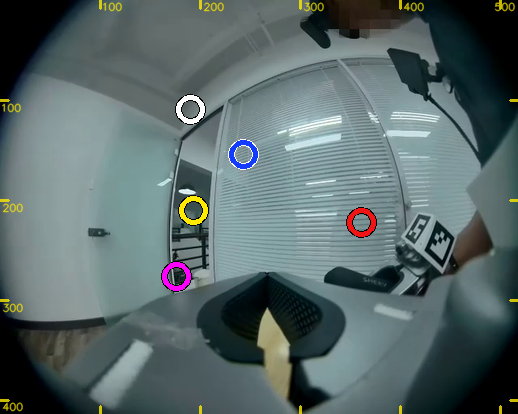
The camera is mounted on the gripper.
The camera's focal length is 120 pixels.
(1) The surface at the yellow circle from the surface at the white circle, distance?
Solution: In the real scene, the surface at the yellow circle and the surface at the white circle are separated by 1.73 metres, point to point.
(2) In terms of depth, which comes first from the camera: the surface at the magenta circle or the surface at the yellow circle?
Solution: Comparing how far the surface at the magenta circle and the surface at the yellow circle are from the camera, the nearer is the surface at the magenta circle.
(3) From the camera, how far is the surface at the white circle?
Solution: The surface at the white circle lies at roughly 1.42 metres from the camera.
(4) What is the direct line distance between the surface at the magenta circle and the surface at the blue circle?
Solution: distance from the surface at the magenta circle to the surface at the blue circle is roughly 1.88 metres
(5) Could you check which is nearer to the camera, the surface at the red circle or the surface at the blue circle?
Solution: Of the two, the surface at the red circle and the surface at the blue circle, the one nearest the camera is the surface at the red circle.
